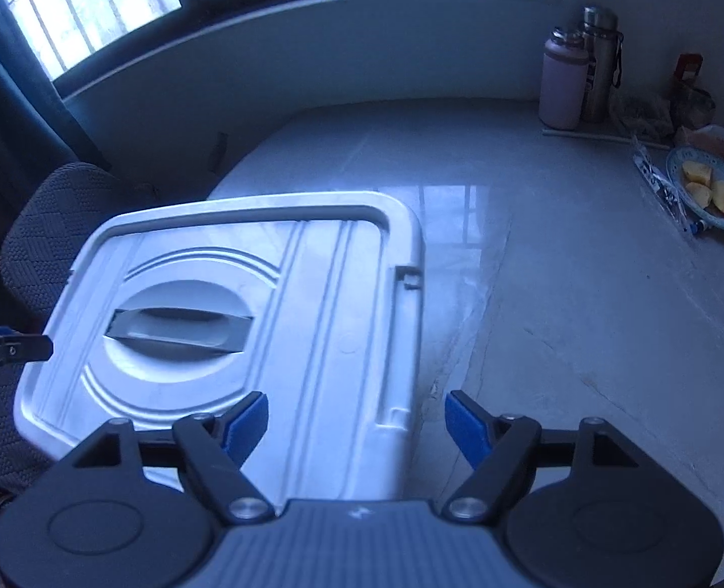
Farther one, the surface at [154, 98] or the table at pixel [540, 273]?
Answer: The surface at [154, 98]
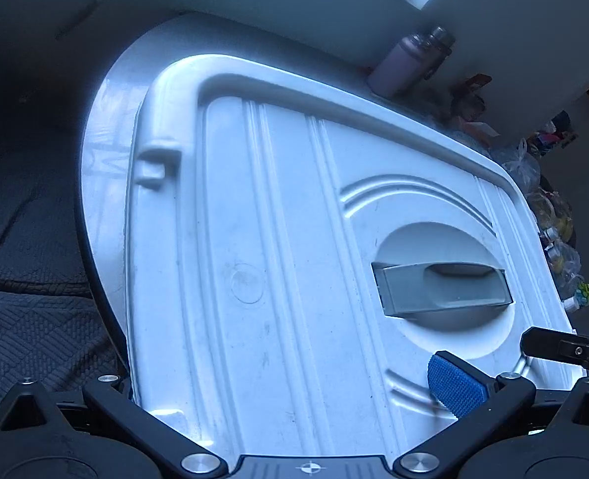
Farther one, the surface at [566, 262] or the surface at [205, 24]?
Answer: The surface at [566, 262]
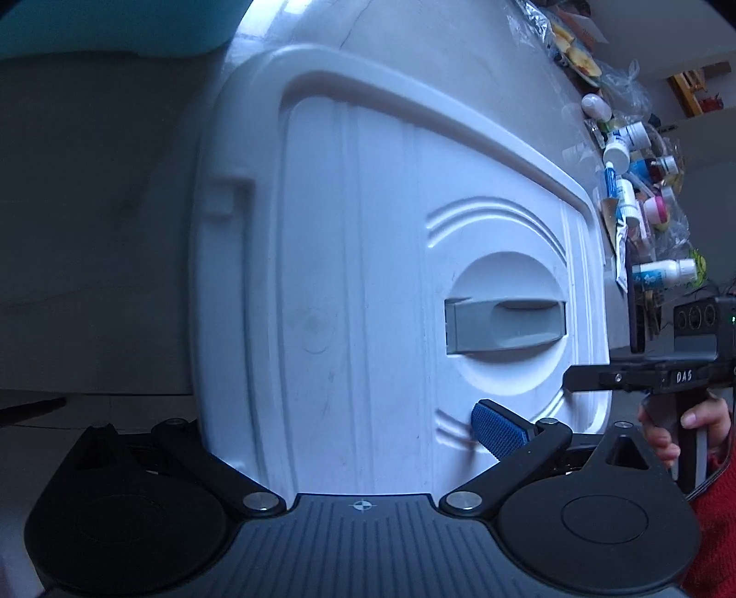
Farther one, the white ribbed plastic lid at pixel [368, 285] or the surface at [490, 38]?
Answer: The surface at [490, 38]
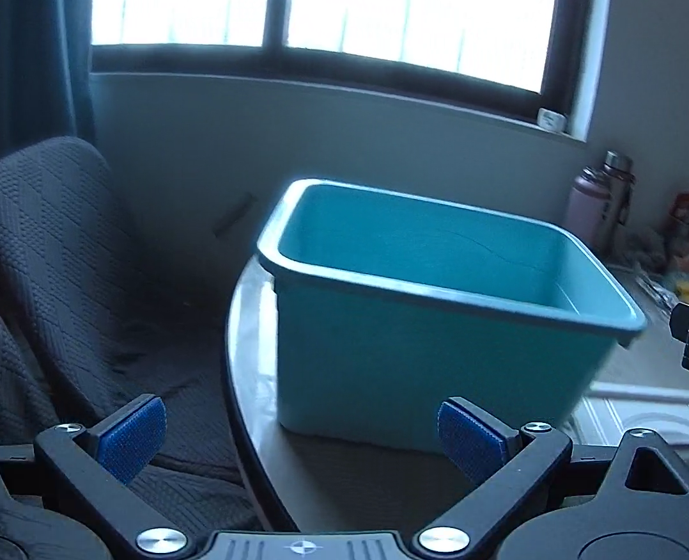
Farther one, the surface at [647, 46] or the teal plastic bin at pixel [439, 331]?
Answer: The surface at [647, 46]
